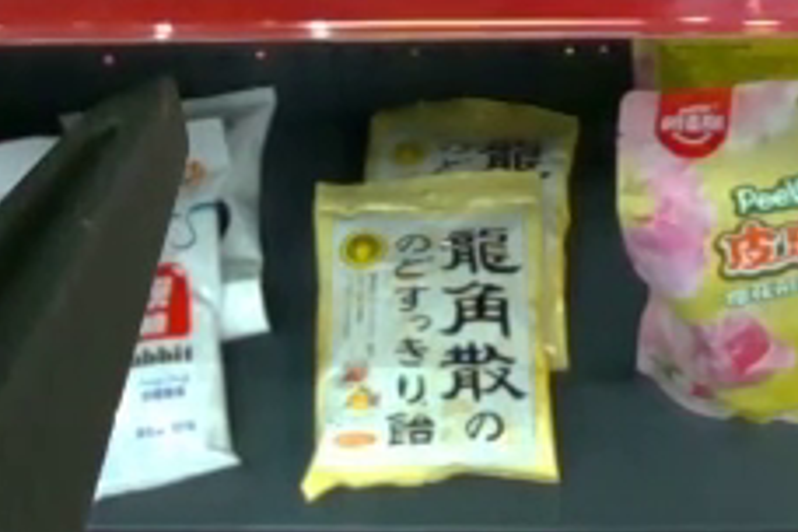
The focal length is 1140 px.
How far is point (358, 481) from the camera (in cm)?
62.1
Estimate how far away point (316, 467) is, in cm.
62.2
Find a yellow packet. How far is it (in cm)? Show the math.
Location: (432, 243)
Endpoints: (414, 180), (430, 481)
Apparent size = √((430 - 414)² + (481 - 180)²) = 301 px
Actual size ≈ 17.7 cm
Depth = focal length × actual size / apparent size = 1140 × 17.7 / 301 = 67.0 cm
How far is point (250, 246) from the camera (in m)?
0.698
